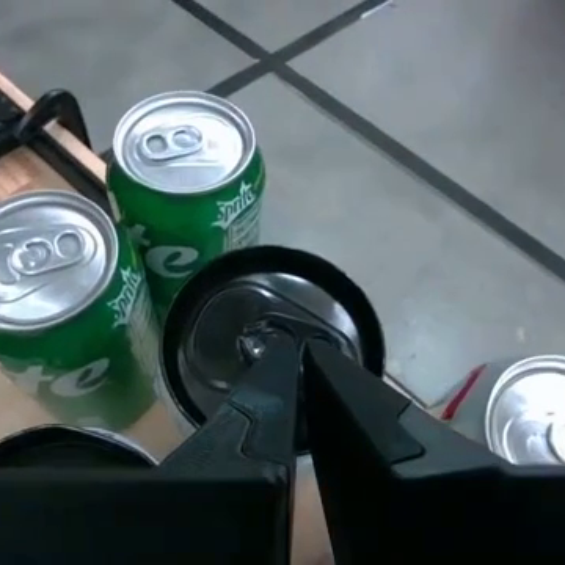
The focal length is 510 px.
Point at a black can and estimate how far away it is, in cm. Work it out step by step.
Pixel: (267, 284)
Edge pixels: (161, 353), (368, 298)
Span in pixels = √((368 − 161)² + (353 − 298)²) = 214 px
Real span ≈ 5.2 cm
Depth = focal length × real span / span in pixels = 510 × 5.2 / 214 = 12.4 cm
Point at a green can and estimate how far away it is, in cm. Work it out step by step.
Pixel: (47, 281)
Edge pixels: (6, 372), (128, 242)
Span in pixels = √((128 − 6)² + (372 − 242)²) = 178 px
Real span ≈ 5.9 cm
Depth = focal length × real span / span in pixels = 510 × 5.9 / 178 = 16.9 cm
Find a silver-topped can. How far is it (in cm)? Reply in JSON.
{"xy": [542, 407], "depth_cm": 15.4}
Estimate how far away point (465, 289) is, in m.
1.462
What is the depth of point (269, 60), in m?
1.907
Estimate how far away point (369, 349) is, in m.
0.124
